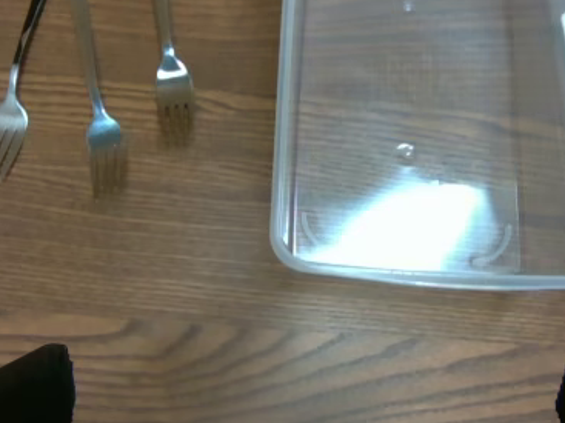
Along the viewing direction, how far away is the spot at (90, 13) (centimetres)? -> 36.7 centimetres
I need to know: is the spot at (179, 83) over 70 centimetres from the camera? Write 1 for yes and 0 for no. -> 0
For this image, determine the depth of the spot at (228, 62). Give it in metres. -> 0.361 metres
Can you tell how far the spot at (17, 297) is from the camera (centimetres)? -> 32.3 centimetres
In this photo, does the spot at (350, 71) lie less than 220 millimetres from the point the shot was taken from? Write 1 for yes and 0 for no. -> 0
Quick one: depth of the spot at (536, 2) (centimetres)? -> 37.7 centimetres
